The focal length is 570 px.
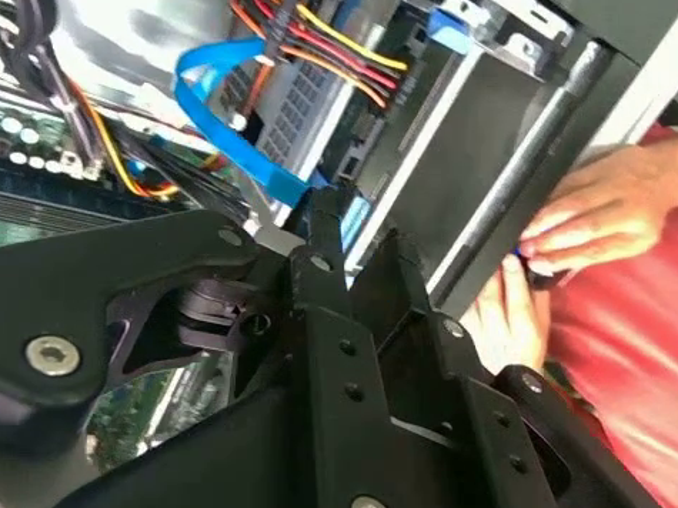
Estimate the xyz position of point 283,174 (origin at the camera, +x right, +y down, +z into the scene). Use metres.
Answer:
(-0.016, -0.022, 0.159)

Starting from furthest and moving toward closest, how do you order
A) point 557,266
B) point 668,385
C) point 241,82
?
1. point 668,385
2. point 557,266
3. point 241,82

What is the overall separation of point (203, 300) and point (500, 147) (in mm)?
188

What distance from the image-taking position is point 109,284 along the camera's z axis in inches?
3.20

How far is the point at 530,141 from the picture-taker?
0.242 metres

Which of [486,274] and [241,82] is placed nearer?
[486,274]

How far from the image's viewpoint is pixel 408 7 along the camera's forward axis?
0.686ft

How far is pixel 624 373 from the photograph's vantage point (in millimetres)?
681

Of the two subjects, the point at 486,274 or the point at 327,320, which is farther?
the point at 486,274

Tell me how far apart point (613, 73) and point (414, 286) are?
153 mm

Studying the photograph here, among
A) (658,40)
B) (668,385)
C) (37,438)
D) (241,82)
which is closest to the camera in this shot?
(37,438)

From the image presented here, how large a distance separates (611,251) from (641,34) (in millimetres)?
293

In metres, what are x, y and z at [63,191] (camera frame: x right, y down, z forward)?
(-0.155, -0.035, 0.312)

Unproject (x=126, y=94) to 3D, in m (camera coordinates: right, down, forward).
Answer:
(-0.125, -0.093, 0.329)

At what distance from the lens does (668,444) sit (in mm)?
642

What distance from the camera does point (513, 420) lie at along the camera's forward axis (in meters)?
0.093

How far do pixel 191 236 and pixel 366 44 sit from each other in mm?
135

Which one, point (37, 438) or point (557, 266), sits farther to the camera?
point (557, 266)

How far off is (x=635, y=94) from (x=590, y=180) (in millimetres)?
85

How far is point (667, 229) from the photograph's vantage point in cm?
65.6

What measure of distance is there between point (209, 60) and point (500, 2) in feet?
0.337

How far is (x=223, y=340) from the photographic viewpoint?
0.111 meters

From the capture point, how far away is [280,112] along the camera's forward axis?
0.261 m
